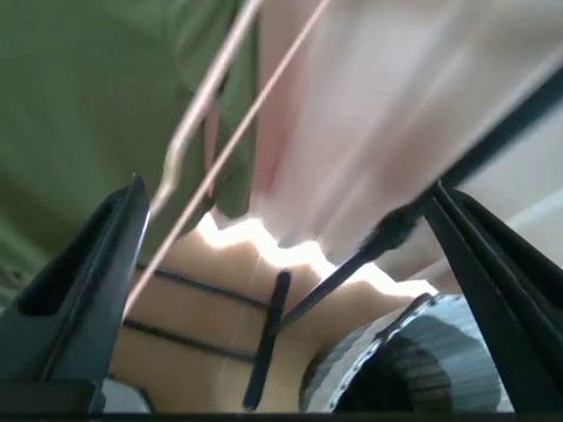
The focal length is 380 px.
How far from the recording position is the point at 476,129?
22.98 inches

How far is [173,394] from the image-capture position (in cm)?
95.2

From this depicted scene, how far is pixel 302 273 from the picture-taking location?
111.1 cm

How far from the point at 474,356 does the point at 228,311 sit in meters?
0.60

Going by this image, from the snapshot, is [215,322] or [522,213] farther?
[215,322]

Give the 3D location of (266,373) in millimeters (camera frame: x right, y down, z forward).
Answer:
(-41, 432, 1013)

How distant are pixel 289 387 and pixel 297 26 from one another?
34.62 inches

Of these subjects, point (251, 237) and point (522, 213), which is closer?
point (522, 213)

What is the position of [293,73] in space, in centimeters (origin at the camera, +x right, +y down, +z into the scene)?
(1.7, -20.7, 57.2)

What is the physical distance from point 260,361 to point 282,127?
643mm

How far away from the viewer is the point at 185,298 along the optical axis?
40.68 inches

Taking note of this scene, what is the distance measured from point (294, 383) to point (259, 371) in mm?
101

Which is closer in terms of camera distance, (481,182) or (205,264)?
(481,182)

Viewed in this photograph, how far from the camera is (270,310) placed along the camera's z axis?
106.1 cm

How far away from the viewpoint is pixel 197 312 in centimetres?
102.7

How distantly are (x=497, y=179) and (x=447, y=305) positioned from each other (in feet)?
0.82

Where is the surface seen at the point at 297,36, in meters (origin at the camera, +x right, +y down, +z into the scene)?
(0.020, -0.234, 0.512)

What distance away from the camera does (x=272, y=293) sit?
1.08m

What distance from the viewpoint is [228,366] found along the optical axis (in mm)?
1000

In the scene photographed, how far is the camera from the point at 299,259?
1.12 meters

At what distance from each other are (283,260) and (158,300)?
0.37 meters
